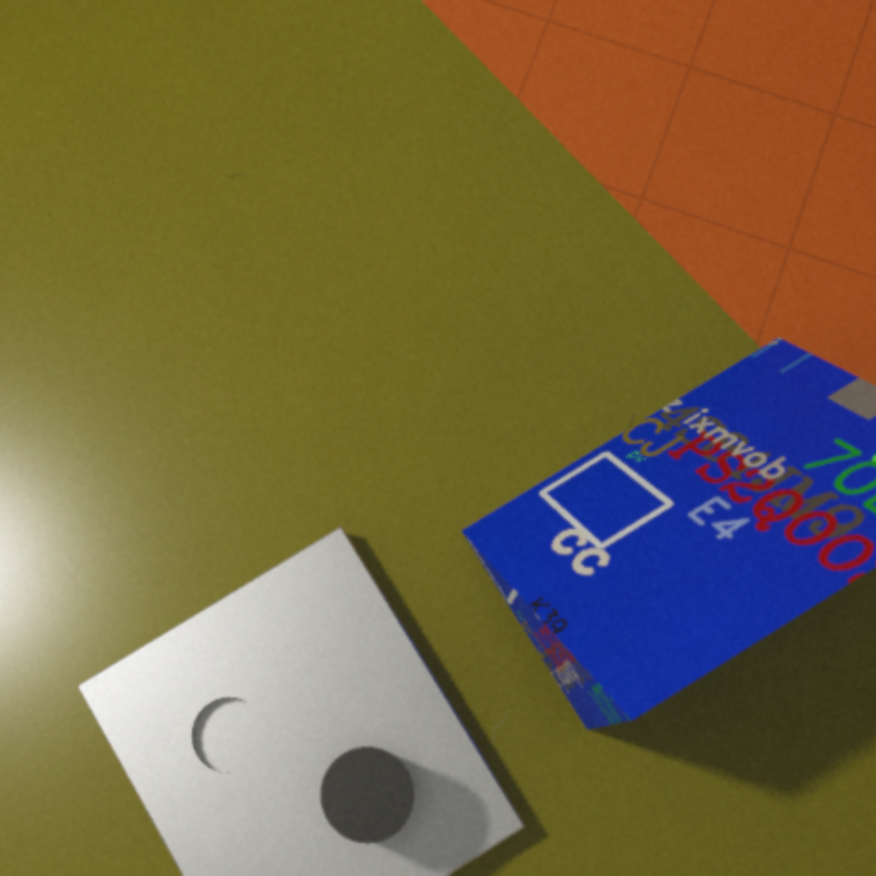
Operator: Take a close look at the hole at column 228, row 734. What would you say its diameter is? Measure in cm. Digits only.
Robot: 1.7
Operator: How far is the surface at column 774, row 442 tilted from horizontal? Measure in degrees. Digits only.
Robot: 52
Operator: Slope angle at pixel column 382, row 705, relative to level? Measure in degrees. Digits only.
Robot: 0
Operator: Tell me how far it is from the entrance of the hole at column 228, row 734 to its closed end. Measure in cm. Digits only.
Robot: 0.5
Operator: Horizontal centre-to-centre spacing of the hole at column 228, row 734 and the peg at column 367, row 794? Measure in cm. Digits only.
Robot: 3.4
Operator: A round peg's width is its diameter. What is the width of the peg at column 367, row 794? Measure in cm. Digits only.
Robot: 1.9
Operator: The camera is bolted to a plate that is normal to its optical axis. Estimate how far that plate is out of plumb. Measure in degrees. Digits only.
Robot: 77
